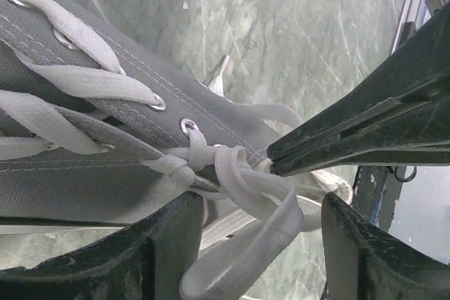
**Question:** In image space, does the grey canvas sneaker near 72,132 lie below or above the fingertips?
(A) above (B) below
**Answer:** (A) above

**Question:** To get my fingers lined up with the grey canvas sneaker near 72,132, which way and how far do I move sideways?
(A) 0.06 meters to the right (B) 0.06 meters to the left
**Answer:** (B) 0.06 meters to the left

